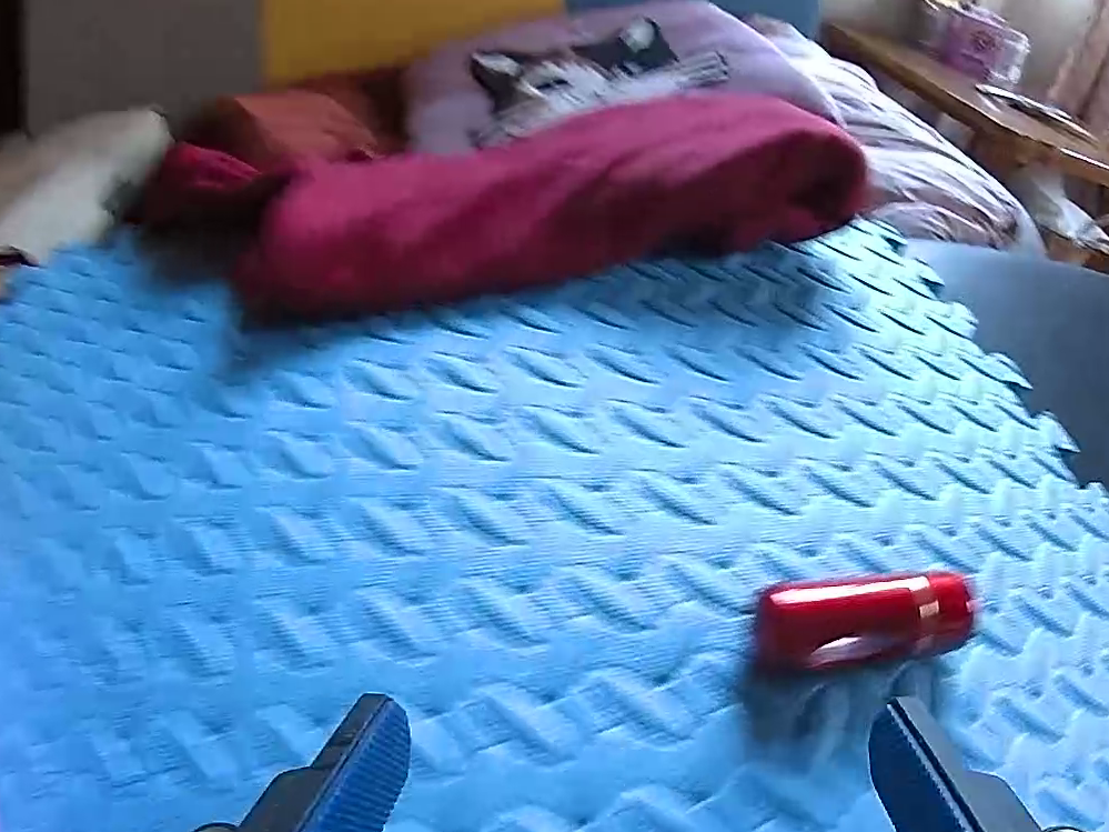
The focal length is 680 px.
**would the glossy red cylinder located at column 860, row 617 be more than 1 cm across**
Yes.

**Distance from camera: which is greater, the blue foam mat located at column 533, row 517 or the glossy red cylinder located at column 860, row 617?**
The blue foam mat.

